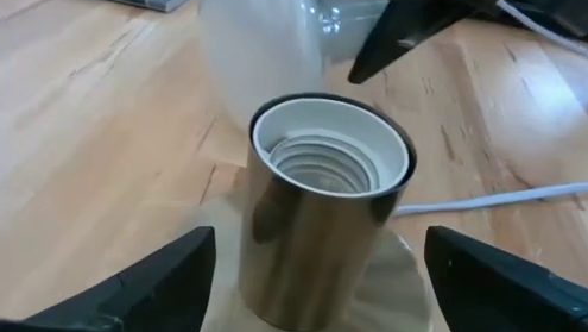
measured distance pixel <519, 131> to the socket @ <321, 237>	218 mm
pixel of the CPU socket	No CPU socket in view
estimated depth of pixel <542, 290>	69 mm
